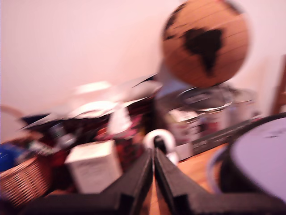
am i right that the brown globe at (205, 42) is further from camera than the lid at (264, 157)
yes
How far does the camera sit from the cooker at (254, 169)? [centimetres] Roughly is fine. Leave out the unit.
25
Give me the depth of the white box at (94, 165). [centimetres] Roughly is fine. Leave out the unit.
41
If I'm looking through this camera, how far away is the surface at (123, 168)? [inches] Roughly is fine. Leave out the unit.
19
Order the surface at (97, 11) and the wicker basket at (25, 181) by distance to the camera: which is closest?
wicker basket at (25, 181)
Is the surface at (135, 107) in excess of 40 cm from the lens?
yes
